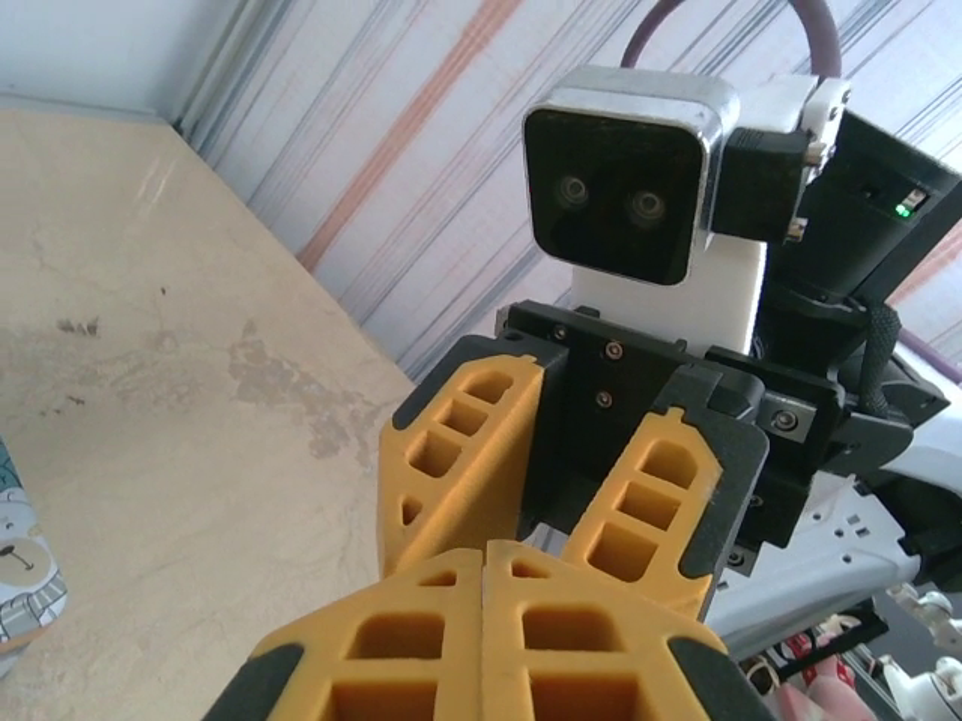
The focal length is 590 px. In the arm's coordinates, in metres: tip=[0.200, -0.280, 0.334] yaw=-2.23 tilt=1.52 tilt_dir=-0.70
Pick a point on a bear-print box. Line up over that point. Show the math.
Bear-print box: pixel (32, 582)
Where the gripper would land: below the image
Offset right in the image: about -0.070 m
Offset up in the image: about 0.117 m
Image right, in the arm's axes = (cos(yaw), sin(yaw)) = (cos(-2.23), sin(-2.23)) = (-0.612, -0.790)
Image up, in the arm's axes = (-sin(yaw), cos(yaw)) = (0.790, -0.612)
Move = offset right * image right + offset up * image up = -0.070 * (-0.612, -0.790) + 0.117 * (0.790, -0.612) = (0.135, -0.016) m
Goal = tip + move = (0.200, -0.280) + (0.135, -0.016) = (0.335, -0.296) m
Length of the move = sqrt(0.135^2 + (-0.016)^2) = 0.136 m
Lined up to begin with (within 0.02 m)? 0.136 >= 0.02, so no
